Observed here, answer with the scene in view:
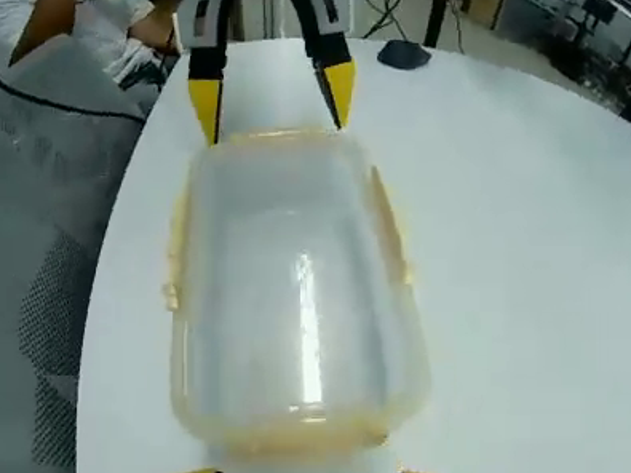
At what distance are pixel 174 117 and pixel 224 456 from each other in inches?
13.96

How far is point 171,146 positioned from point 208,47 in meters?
0.166

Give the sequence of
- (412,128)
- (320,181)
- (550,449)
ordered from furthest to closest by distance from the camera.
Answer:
(412,128)
(320,181)
(550,449)

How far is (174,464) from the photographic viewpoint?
152mm

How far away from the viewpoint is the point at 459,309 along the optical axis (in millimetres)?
222

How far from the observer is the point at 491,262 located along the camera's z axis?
0.249m

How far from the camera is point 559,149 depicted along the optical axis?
0.382 metres

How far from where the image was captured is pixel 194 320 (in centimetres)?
21.0

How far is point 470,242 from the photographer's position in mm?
261

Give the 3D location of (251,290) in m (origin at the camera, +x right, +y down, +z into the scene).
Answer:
(-0.044, 0.036, 0.225)

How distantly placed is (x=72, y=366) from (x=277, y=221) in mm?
204

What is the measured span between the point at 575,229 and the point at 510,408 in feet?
0.742

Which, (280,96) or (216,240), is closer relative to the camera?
(216,240)

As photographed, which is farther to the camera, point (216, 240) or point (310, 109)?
point (310, 109)

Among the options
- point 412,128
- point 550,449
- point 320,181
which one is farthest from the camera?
point 412,128

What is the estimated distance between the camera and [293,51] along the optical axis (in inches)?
18.71

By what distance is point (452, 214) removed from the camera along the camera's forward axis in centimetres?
27.7

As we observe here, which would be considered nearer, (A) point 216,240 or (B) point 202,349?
(B) point 202,349

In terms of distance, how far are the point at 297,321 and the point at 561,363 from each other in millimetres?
210

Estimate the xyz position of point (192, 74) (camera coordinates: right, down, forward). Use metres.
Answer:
(-0.075, -0.108, 0.188)

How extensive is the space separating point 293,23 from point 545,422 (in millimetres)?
2759

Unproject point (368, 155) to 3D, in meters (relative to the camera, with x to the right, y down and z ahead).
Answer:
(0.050, -0.079, 0.316)

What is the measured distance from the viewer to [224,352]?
0.647 feet
